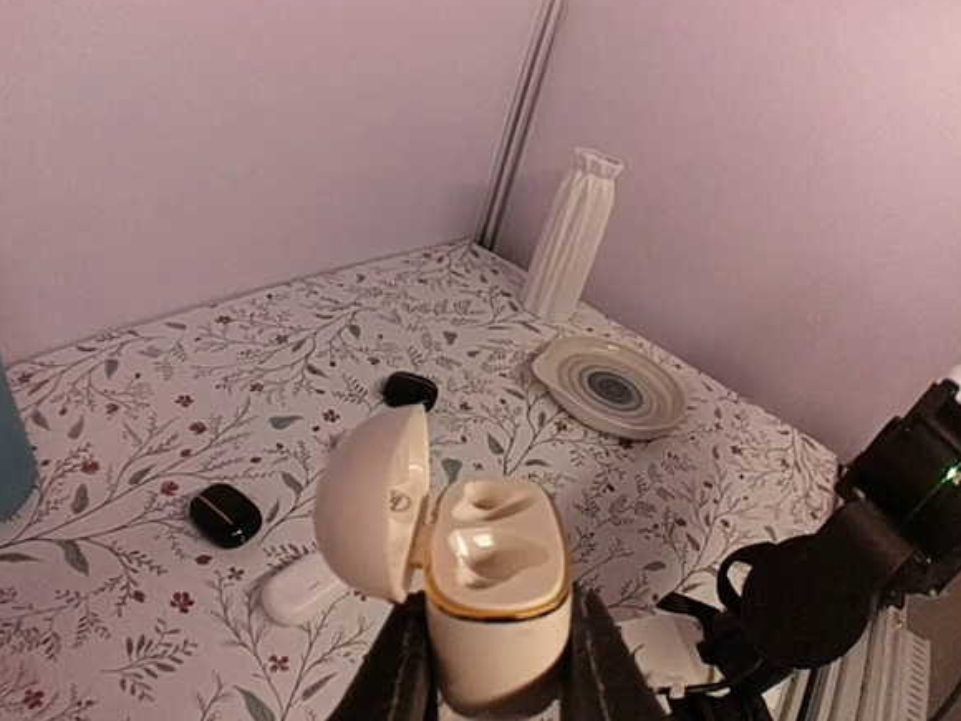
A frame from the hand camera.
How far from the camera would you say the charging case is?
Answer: 8.2 centimeters
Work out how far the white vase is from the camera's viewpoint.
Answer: 72.9 centimeters
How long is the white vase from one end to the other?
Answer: 24.3 centimeters
